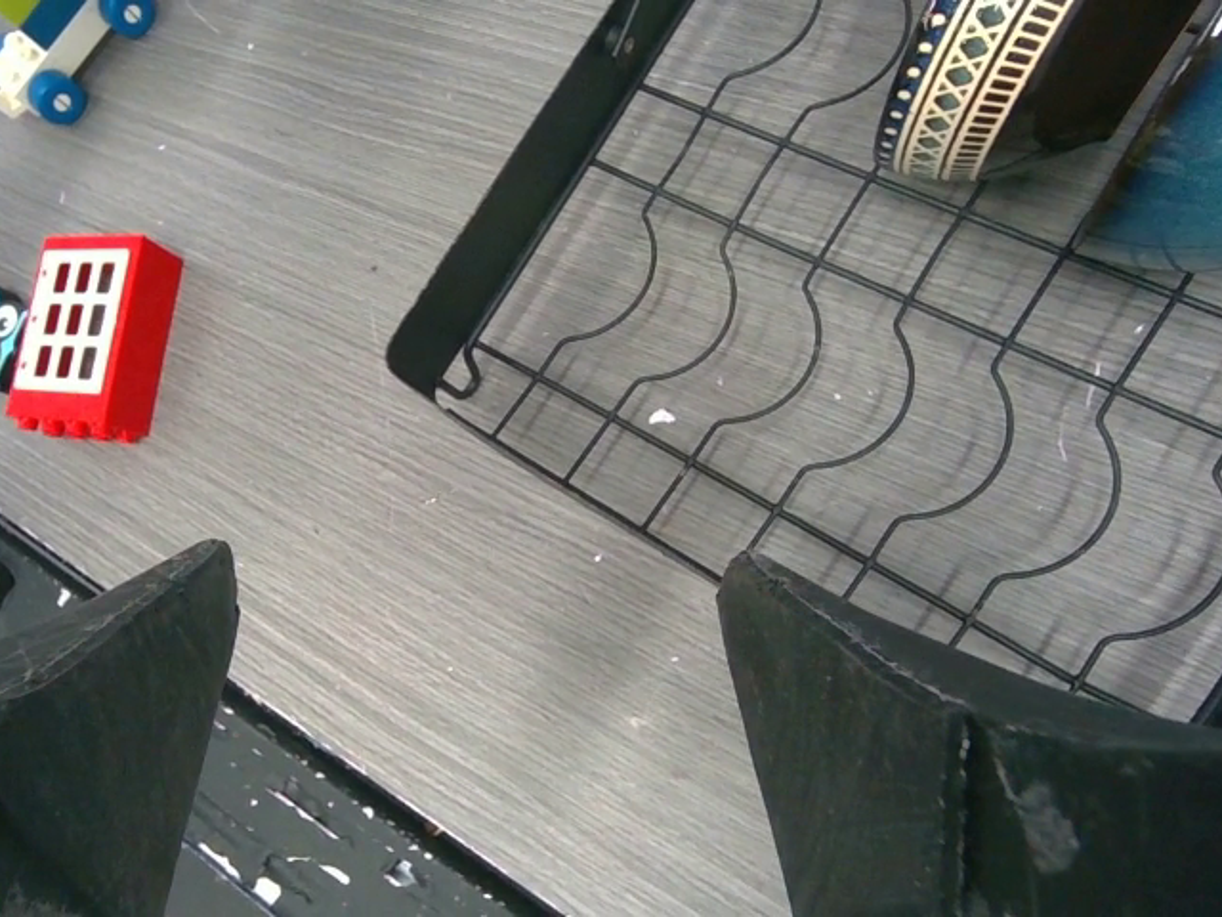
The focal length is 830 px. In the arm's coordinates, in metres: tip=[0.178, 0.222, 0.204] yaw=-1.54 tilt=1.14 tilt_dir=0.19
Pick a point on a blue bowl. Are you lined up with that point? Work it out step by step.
Blue bowl: at (1201, 209)
Where the gripper would land if lowered straight down: (640, 624)
Error right in the picture ≈ 0.165 m
Error up in the picture ≈ 0.099 m
Picture right, in the arm's axes = (cos(yaw), sin(yaw)) = (cos(-1.54), sin(-1.54)) = (0.031, -1.000)
Picture up, in the arm's axes = (-sin(yaw), cos(yaw)) = (1.000, 0.031)
Move = error right * picture right + error up * picture up = 0.165 * (0.031, -1.000) + 0.099 * (1.000, 0.031) = (0.104, -0.162) m
New position = tip + move = (0.178, 0.222) + (0.104, -0.162) = (0.282, 0.060) m
Distance to move = sqrt(0.104^2 + (-0.162)^2) = 0.193 m
Lined up (within 0.02 m)? 0.193 >= 0.02, so no
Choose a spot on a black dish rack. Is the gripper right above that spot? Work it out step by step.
Black dish rack: at (802, 352)
Where the gripper would land if lowered straight down: (640, 624)
Error right in the picture ≈ 0.069 m
Error up in the picture ≈ 0.104 m
Picture right, in the arm's axes = (cos(yaw), sin(yaw)) = (cos(-1.54), sin(-1.54)) = (0.031, -1.000)
Picture up, in the arm's axes = (-sin(yaw), cos(yaw)) = (1.000, 0.031)
Move = error right * picture right + error up * picture up = 0.069 * (0.031, -1.000) + 0.104 * (1.000, 0.031) = (0.106, -0.066) m
New position = tip + move = (0.178, 0.222) + (0.106, -0.066) = (0.284, 0.156) m
Distance to move = sqrt(0.106^2 + (-0.066)^2) = 0.125 m
Lined up (within 0.02 m)? 0.125 >= 0.02, so no
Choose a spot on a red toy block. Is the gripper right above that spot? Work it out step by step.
Red toy block: at (94, 333)
Where the gripper would land if lowered straight down: (640, 624)
Error right in the picture ≈ -0.252 m
Error up in the picture ≈ 0.140 m
Picture right, in the arm's axes = (cos(yaw), sin(yaw)) = (cos(-1.54), sin(-1.54)) = (0.031, -1.000)
Picture up, in the arm's axes = (-sin(yaw), cos(yaw)) = (1.000, 0.031)
Move = error right * picture right + error up * picture up = -0.252 * (0.031, -1.000) + 0.140 * (1.000, 0.031) = (0.132, 0.256) m
New position = tip + move = (0.178, 0.222) + (0.132, 0.256) = (0.310, 0.478) m
Distance to move = sqrt(0.132^2 + 0.256^2) = 0.288 m
Lined up (within 0.02 m)? 0.288 >= 0.02, so no
